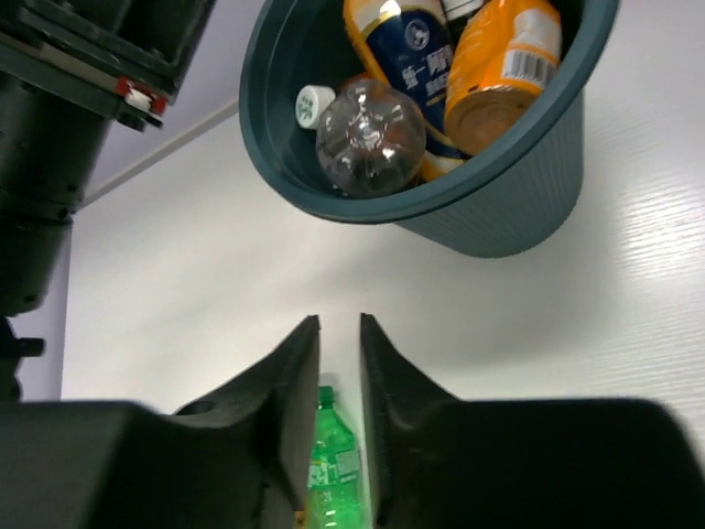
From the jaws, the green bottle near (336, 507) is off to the left as seen in the photo.
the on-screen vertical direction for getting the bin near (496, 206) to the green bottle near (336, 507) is down
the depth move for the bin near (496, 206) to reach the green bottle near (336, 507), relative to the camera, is farther
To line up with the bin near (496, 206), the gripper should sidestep right.
